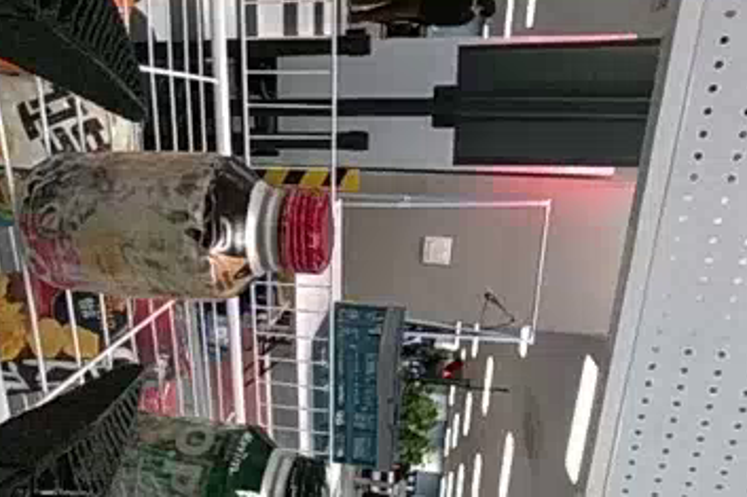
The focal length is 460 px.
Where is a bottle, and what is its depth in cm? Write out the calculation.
Pixel: (149, 225)
Edge pixels: (20, 225), (329, 225)
Span in the image = 329 − 20 = 309 px
True span ≈ 12.9 cm
Distance = focal length × true span ÷ span in the image = 460 × 12.9 ÷ 309 = 19.2 cm
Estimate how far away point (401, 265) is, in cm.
212.1
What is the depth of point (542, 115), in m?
1.212
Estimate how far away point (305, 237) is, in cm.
19.0
